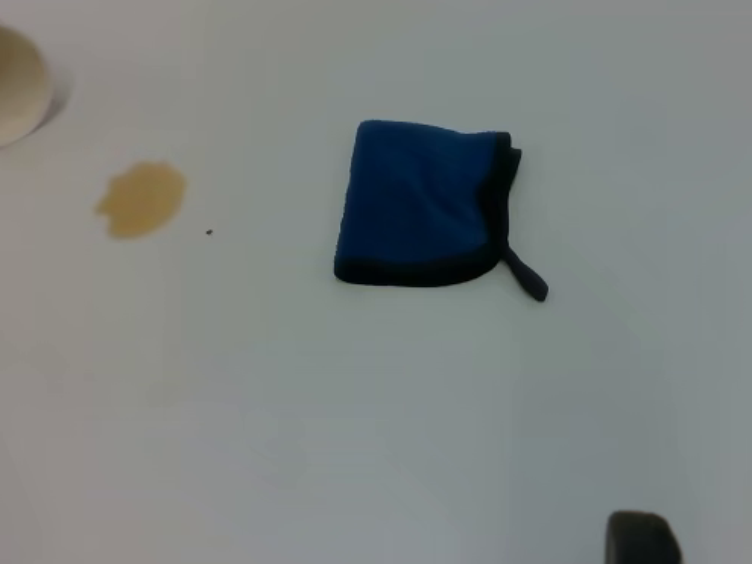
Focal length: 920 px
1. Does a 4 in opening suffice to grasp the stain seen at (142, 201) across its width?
yes
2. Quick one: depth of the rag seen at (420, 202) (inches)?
approx. 23.1 in
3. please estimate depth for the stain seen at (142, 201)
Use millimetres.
approx. 602 mm
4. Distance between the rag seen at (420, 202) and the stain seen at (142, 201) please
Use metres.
approx. 0.181 m
